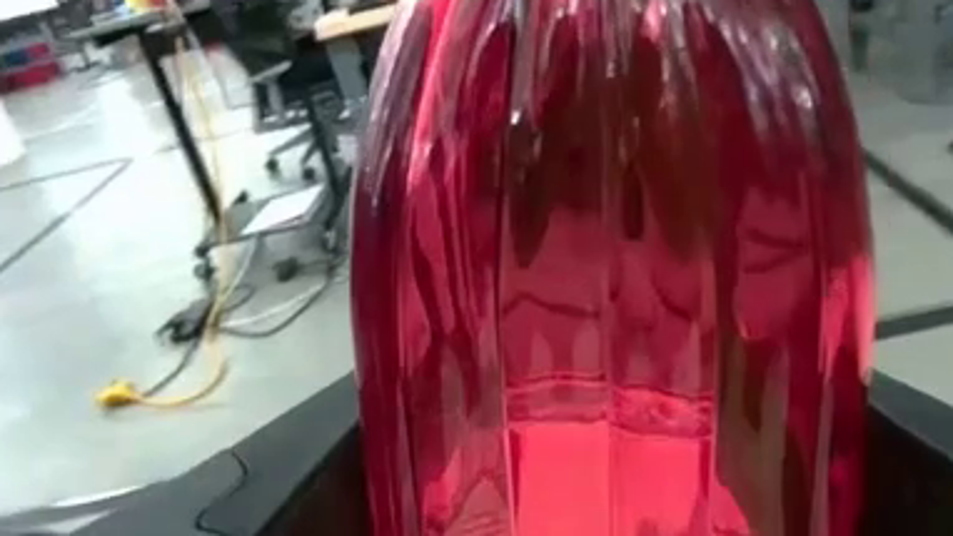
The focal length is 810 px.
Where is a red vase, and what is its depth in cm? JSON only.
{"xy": [614, 270], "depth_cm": 7.6}
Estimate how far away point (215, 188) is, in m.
3.485
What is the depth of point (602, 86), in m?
0.073
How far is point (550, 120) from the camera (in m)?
0.074
